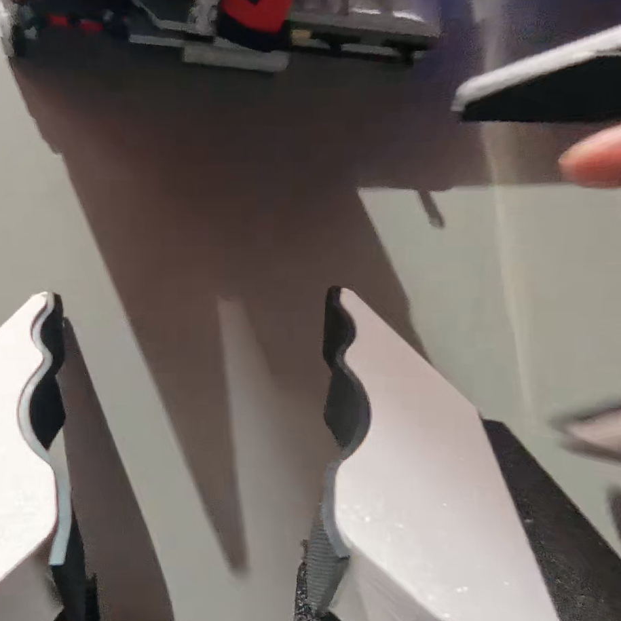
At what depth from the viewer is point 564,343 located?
0.20 metres

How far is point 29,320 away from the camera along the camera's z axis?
10.7 cm

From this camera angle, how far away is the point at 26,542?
62 mm

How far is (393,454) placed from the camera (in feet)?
0.29

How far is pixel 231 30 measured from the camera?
0.16m

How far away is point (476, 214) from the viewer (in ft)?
0.65
